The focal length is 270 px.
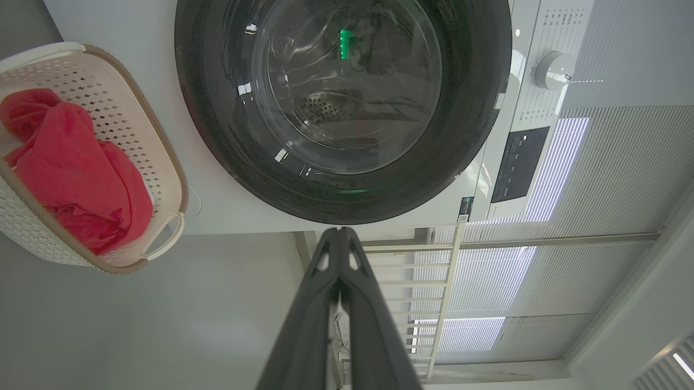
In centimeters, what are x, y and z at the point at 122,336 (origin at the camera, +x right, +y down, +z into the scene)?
(-45.3, 25.3, 50.7)

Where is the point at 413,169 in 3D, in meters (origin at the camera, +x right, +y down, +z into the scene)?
(0.117, -0.072, 0.474)

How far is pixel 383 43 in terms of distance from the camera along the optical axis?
0.42 metres

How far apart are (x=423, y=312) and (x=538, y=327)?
1.24 m

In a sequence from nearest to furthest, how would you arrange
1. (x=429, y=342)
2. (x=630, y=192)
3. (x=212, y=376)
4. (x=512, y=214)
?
(x=512, y=214), (x=212, y=376), (x=630, y=192), (x=429, y=342)

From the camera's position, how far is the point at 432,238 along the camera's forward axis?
1967mm

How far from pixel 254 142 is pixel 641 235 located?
106.18 inches

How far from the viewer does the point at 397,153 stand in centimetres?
47.9

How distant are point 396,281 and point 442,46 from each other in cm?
199.7

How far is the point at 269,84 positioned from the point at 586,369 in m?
3.75

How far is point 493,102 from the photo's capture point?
0.38 metres

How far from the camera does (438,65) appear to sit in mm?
412

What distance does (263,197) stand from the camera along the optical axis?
1.636 feet

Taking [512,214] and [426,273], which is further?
[426,273]

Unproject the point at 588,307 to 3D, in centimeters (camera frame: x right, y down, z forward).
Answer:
(220.2, 90.3, 235.4)

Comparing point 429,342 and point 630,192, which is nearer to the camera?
point 630,192

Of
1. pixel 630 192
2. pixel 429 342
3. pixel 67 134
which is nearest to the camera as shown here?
pixel 67 134

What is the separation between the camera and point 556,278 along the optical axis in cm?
216.2

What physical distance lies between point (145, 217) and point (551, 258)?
2536 mm

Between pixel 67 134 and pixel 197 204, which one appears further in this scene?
pixel 197 204

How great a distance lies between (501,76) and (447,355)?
3.34 metres

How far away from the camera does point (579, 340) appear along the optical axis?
104.13 inches

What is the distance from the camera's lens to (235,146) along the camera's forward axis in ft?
1.47
